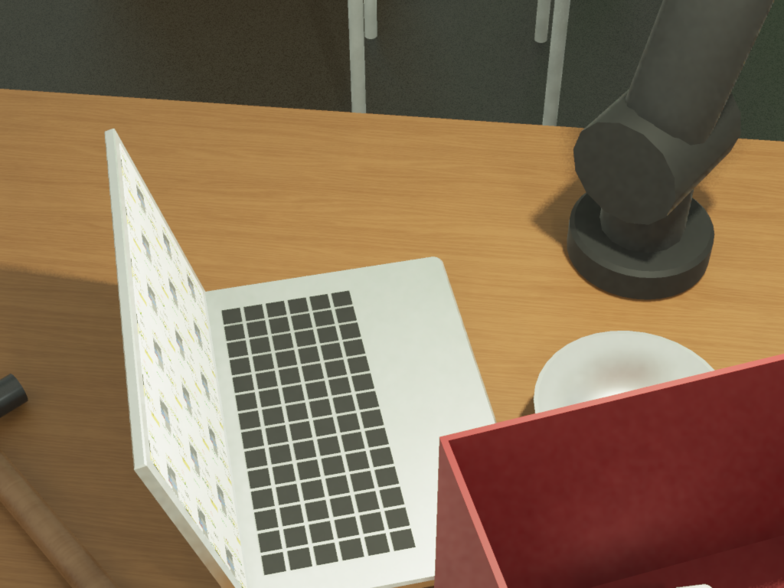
depth to the laptop at [291, 406]	102.0 centimetres
depth to the point at [609, 336]	102.0 centimetres
depth to the point at [215, 511]	88.1 centimetres
